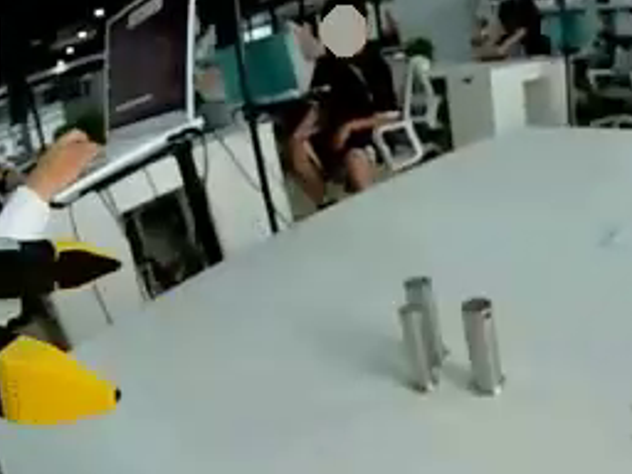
Point 228,418 appears at a camera distance of 37cm.
The depth of point 499,233 is 57cm.
Point 433,176 is at a depth of 86cm.
Of point 413,433 and point 280,374, the camera is farther from point 280,374.
In this photo, of point 512,285 and point 53,257, the more distant one is point 512,285.
The Euclidean distance from point 228,418 to point 413,433 measures 14cm.
